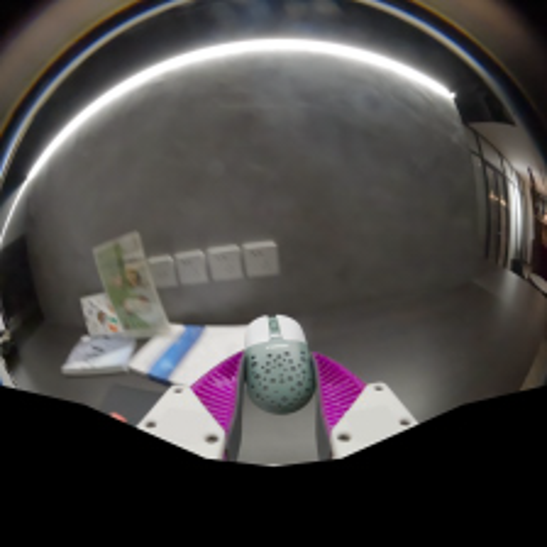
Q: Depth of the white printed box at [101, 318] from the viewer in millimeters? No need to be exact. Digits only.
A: 577
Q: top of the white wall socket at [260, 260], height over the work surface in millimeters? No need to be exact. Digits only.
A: 232
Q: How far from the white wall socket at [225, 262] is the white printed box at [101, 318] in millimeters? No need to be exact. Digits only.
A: 542
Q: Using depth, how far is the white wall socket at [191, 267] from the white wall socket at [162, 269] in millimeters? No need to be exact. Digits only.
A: 99
